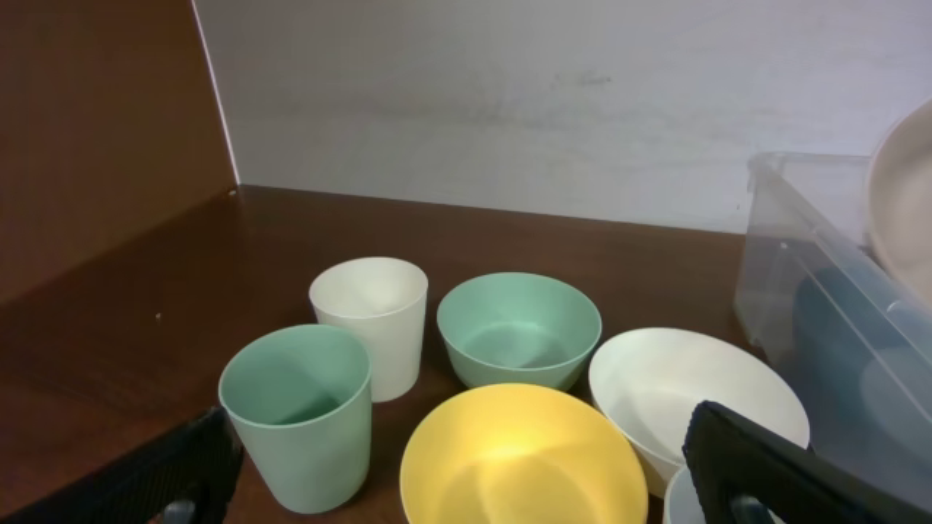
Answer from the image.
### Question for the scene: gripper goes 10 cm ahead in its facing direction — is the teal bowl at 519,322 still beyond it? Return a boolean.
True

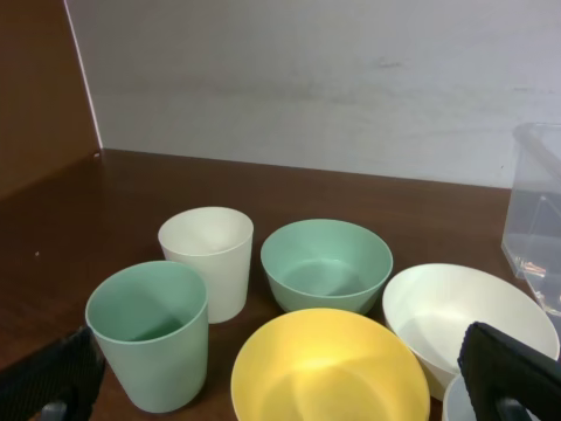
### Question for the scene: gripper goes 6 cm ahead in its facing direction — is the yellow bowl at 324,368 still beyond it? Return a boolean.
True

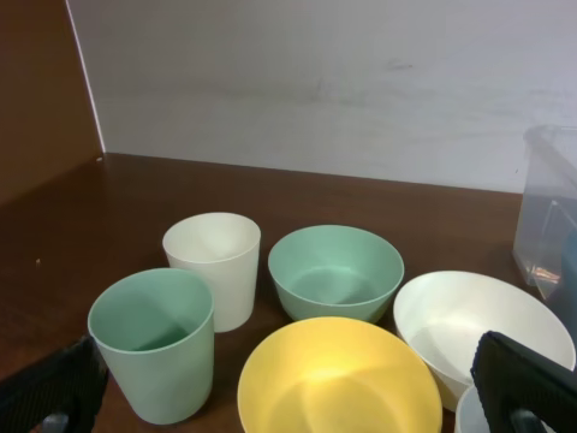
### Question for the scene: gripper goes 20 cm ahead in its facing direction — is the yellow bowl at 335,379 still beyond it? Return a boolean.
False

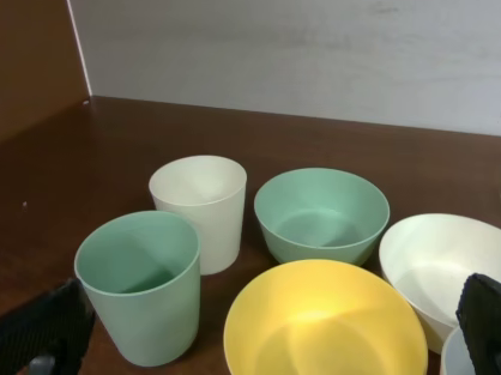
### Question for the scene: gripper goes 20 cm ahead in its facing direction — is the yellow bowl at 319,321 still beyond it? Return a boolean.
False

